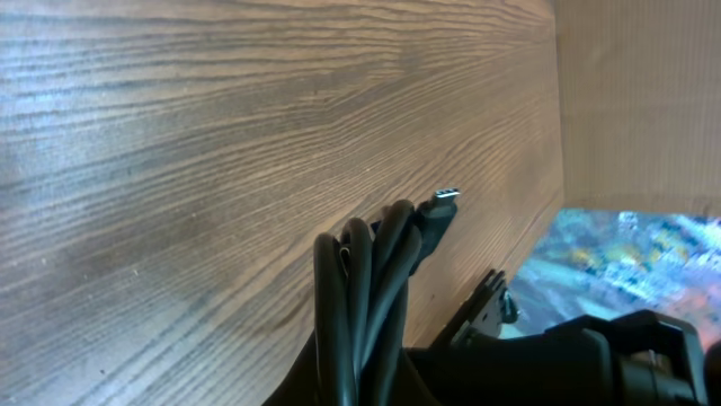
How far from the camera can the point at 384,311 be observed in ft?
0.258

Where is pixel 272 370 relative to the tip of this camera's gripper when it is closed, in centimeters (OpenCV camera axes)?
(-6.4, 8.6, 16.8)

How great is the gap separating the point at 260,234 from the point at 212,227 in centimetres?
3.5

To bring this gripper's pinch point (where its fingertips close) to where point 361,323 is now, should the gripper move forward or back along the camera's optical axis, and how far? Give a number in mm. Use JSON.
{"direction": "back", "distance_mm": 20}

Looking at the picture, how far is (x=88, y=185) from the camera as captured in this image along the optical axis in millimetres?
177

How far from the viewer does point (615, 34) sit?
659mm

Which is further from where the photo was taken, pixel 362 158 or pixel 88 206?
pixel 362 158

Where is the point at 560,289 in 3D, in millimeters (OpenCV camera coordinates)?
(516, 222, 944)

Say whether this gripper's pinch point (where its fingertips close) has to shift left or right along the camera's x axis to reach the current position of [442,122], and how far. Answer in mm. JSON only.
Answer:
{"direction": "right", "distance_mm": 92}

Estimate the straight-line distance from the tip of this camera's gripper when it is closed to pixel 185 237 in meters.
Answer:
0.156

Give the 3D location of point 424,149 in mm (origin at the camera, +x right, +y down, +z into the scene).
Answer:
(67, -58, 391)

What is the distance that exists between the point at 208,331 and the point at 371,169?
0.601ft

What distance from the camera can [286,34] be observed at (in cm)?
25.6

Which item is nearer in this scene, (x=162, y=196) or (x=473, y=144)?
(x=162, y=196)

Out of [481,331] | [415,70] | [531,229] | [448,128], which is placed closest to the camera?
[415,70]

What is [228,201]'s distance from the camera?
231mm

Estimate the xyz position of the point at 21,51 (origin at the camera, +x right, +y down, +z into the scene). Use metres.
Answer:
(-0.147, -0.066, 0.157)

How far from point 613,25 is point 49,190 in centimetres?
83.7

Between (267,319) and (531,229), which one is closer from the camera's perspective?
(267,319)

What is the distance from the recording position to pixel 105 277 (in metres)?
0.184

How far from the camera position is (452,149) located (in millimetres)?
436

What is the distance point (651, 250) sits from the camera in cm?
76.7

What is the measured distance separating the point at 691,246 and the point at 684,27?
1.342ft

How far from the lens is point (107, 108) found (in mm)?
181

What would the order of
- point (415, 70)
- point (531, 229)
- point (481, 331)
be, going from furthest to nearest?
point (531, 229)
point (481, 331)
point (415, 70)

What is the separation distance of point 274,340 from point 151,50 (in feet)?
0.653
